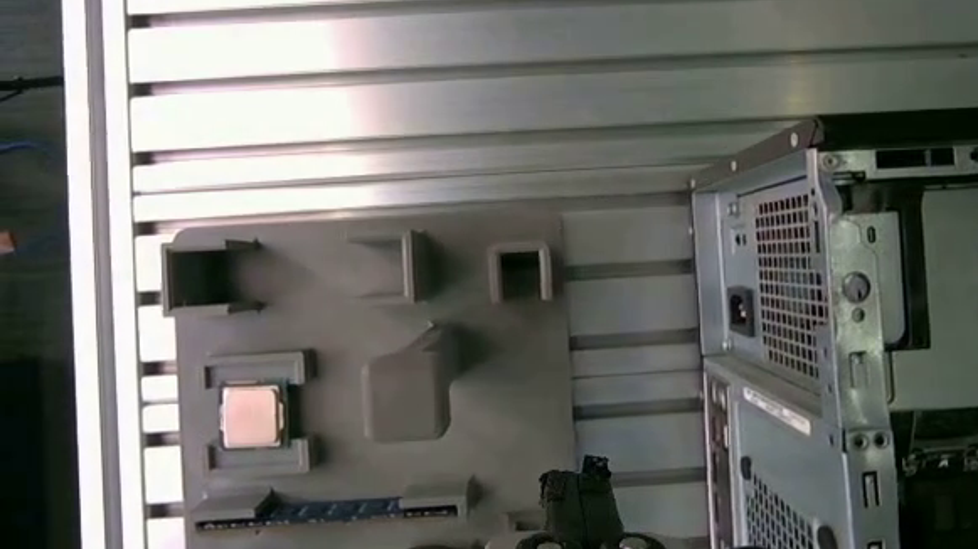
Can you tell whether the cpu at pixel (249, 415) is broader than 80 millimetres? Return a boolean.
False

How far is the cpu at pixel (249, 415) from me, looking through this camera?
35.5 centimetres from the camera.

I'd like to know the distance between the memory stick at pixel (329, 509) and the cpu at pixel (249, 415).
~6.6 centimetres

